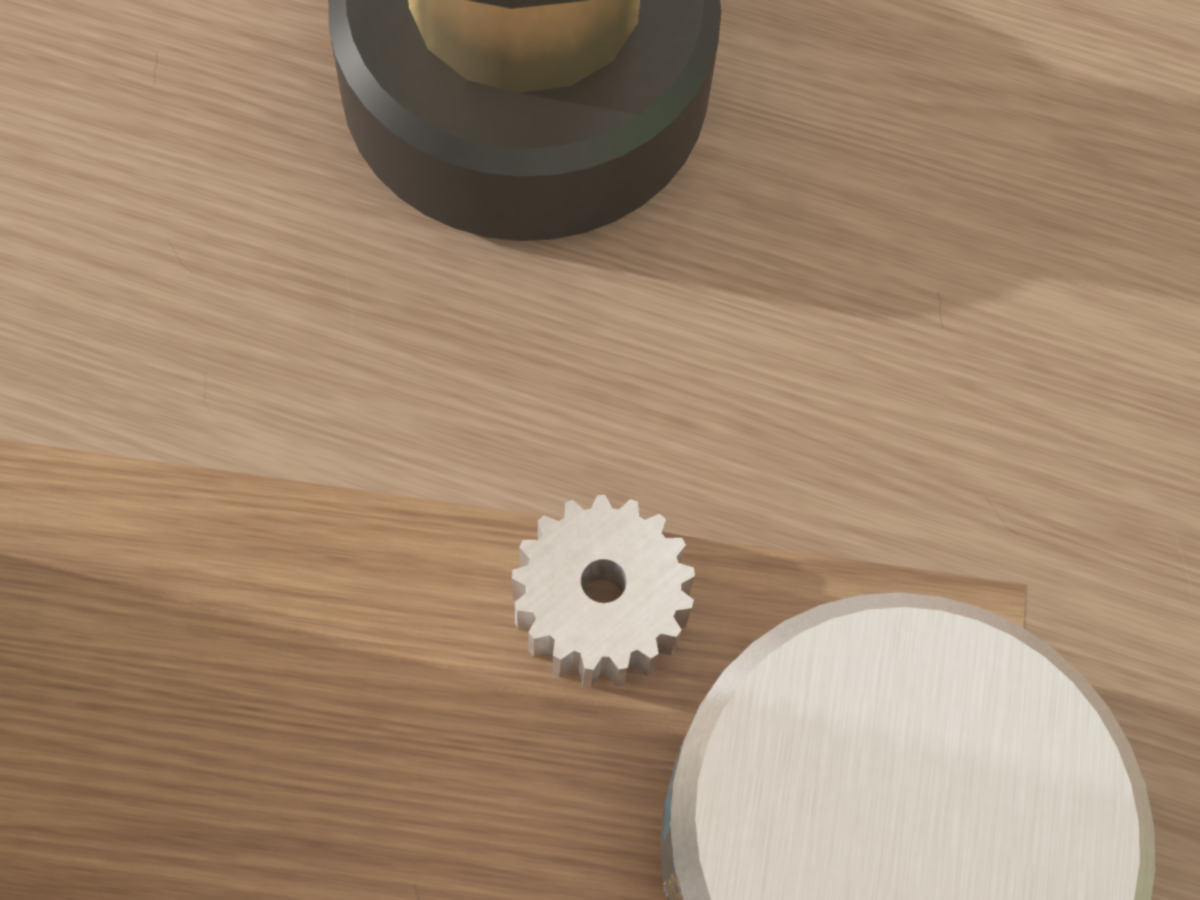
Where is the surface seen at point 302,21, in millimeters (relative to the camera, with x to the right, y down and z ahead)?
(-67, -97, 409)

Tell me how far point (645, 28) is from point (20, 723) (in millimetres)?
186

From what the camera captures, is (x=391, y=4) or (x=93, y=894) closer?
(x=93, y=894)

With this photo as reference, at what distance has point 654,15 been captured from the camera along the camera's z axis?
0.371 metres

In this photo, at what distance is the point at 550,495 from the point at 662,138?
3.01 inches

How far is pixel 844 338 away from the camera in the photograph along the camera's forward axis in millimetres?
385

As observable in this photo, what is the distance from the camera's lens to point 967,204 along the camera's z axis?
15.66 inches

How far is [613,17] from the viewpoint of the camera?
0.352m

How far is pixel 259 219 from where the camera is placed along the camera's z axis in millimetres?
390

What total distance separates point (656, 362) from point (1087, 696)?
0.114m

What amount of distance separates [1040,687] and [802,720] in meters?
0.043

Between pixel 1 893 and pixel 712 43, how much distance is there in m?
0.217

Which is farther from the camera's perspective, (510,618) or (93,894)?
(510,618)

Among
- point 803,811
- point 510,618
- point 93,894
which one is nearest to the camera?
point 803,811

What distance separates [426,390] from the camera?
0.377 m

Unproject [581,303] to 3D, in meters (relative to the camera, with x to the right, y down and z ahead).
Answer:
(-0.004, -0.031, 0.385)

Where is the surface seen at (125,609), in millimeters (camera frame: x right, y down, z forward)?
(-94, 31, 356)

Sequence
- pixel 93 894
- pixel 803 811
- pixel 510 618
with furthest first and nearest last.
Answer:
pixel 510 618, pixel 93 894, pixel 803 811

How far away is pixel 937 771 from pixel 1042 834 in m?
0.021

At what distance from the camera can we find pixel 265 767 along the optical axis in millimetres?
346

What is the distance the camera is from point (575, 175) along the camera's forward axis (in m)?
0.363

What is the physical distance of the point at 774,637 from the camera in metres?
0.325

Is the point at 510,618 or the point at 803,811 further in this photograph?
the point at 510,618
